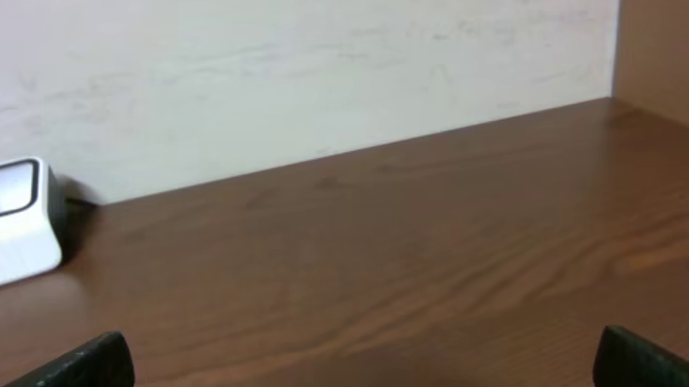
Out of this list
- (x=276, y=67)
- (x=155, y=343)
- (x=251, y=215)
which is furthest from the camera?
(x=276, y=67)

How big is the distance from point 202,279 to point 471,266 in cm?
23.8

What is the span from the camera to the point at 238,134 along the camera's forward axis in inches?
23.02

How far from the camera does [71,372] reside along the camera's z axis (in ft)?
0.251

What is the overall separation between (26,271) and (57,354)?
0.457ft

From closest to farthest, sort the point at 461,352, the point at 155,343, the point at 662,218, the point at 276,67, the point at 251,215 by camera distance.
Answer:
the point at 461,352 < the point at 155,343 < the point at 662,218 < the point at 251,215 < the point at 276,67

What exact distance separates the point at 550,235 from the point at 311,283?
213mm

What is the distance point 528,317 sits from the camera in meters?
0.319

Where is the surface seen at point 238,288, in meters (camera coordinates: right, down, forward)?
(-0.092, 0.082, 0.402)

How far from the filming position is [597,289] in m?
0.332

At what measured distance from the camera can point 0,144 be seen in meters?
0.536

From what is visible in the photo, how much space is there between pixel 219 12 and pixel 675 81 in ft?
1.789

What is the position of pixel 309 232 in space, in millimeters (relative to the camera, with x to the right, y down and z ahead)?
(-34, 39, 462)

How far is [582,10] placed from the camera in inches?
23.72

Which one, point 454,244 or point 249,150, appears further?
point 249,150

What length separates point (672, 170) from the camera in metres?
0.464

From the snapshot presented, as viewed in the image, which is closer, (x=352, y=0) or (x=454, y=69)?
(x=352, y=0)

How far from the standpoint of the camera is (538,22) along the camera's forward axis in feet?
1.960

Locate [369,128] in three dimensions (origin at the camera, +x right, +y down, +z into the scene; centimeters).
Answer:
(3.4, -8.6, 61.6)

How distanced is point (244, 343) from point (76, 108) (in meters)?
0.368

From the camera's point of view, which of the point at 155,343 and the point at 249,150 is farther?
the point at 249,150

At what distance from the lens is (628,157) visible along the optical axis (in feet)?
1.641

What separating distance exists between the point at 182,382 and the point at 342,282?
141mm
